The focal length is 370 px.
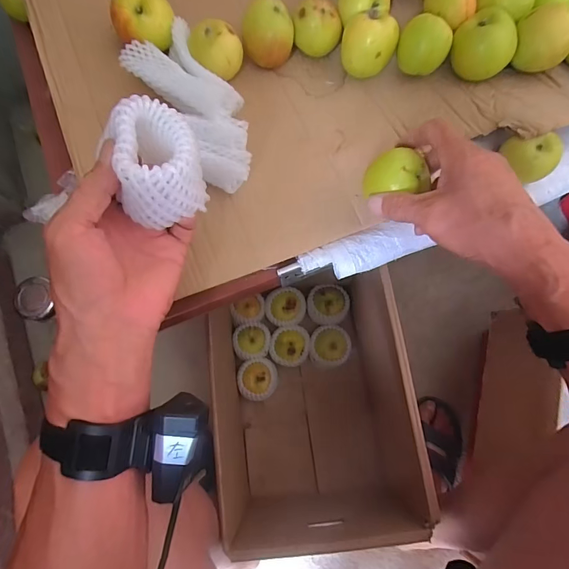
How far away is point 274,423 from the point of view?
720 millimetres

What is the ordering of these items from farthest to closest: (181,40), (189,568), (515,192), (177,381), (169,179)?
(177,381) → (181,40) → (189,568) → (515,192) → (169,179)

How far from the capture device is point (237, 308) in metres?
0.733

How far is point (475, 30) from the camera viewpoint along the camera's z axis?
15.35 inches

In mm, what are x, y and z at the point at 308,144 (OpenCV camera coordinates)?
(27, -155, 410)

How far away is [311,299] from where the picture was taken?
2.438ft

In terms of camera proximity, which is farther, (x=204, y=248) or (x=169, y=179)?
(x=204, y=248)

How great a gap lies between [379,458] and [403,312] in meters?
0.293

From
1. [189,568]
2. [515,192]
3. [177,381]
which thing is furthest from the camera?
[177,381]

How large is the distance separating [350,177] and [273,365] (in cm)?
42.6

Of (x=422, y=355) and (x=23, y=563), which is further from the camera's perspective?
(x=422, y=355)

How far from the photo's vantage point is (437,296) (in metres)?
0.804

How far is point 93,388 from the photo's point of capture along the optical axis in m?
0.236

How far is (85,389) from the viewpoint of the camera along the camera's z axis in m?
0.235

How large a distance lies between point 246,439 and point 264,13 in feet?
2.170

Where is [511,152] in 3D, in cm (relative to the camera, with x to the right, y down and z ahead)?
(22.9, -13.3, 37.5)

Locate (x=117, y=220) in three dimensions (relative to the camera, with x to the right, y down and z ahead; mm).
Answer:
(-122, -47, 273)

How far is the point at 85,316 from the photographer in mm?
230

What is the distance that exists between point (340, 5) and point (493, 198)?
0.332 metres

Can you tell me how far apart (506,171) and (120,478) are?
0.345 meters

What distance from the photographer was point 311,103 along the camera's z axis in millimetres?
432

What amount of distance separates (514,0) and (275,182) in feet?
1.097

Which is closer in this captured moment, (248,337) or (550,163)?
(550,163)
